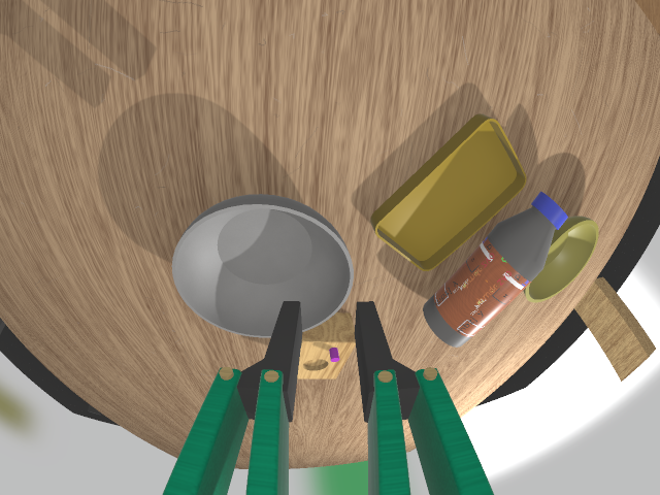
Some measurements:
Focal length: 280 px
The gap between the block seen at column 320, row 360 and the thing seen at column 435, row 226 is 7.5 cm.
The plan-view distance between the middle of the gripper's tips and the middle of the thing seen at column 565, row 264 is 23.9 cm.
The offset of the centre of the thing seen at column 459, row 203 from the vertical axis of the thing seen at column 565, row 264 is 15.3 cm.
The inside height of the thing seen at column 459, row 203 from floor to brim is 1.0 cm.
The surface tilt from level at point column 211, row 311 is 81°.
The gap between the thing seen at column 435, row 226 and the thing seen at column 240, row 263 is 2.4 cm.
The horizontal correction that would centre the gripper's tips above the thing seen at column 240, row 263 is 3.6 cm.
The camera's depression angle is 51°.
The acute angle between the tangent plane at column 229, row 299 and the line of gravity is 37°.
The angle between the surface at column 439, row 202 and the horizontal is 0°.
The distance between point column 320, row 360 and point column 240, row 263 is 11.8 cm.
